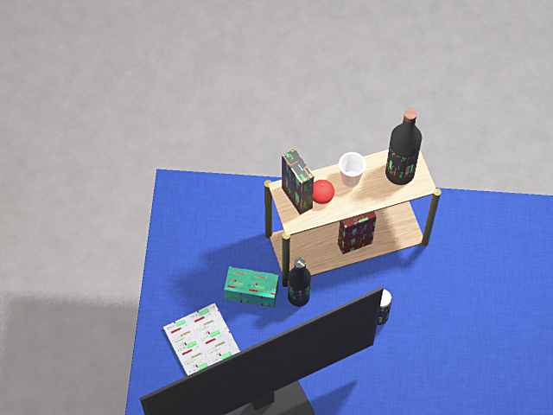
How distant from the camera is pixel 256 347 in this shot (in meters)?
3.02

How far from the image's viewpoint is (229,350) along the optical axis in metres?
3.54

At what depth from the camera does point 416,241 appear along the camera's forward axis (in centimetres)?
368.0

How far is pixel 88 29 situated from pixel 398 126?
214.4 centimetres

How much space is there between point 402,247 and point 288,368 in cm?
59.1

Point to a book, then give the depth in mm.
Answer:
[201,339], 3551 mm

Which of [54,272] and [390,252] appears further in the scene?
[54,272]

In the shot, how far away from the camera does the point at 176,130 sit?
487.5 cm

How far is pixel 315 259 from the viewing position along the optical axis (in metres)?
3.66

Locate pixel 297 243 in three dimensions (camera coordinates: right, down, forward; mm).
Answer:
(58, 99, 3678)

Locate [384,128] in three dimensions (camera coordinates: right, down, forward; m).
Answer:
(0.392, -0.288, 4.880)

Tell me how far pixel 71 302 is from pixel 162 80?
3.038ft

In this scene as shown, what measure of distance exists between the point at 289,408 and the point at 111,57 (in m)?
1.99

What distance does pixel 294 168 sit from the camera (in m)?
3.23

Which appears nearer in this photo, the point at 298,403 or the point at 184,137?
the point at 298,403

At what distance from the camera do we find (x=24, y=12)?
200.81 inches

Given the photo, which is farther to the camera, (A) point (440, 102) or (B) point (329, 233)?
(A) point (440, 102)

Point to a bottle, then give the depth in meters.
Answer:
[403, 150], 3.244 meters

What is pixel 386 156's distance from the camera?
11.310ft
